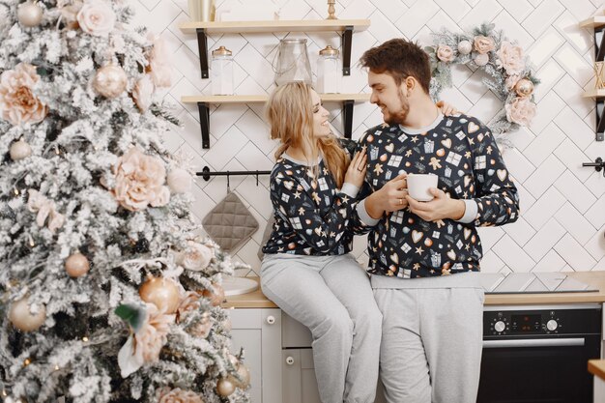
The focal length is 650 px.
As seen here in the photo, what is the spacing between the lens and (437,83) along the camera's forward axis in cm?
262

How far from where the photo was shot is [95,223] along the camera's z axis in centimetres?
141

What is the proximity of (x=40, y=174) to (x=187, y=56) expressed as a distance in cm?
142

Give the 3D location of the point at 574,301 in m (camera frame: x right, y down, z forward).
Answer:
(0.95, 0.35, 2.27)

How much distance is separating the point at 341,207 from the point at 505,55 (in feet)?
3.23

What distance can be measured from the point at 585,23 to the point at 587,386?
144 centimetres

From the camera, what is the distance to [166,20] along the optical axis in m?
2.68

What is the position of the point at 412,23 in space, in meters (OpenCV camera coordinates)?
(0.46, -0.74, 2.70)

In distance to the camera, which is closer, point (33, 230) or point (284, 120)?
point (33, 230)

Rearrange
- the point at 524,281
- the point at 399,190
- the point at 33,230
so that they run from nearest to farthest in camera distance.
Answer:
the point at 33,230 → the point at 399,190 → the point at 524,281

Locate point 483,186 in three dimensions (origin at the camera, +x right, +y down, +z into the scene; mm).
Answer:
(607, -52, 2174)

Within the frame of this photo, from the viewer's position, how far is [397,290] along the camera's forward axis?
83.7 inches

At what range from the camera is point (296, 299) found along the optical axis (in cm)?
214

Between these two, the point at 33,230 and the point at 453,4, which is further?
the point at 453,4

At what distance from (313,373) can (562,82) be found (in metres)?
1.59

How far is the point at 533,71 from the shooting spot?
8.90 feet

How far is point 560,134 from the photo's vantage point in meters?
2.75

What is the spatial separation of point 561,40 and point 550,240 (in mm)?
844

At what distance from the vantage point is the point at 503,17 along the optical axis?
271 centimetres

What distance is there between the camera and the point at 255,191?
2.74 meters

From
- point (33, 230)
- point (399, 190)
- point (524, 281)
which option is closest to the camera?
point (33, 230)

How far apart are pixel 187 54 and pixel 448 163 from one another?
1.22m

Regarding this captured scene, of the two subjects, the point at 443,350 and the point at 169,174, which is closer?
the point at 169,174
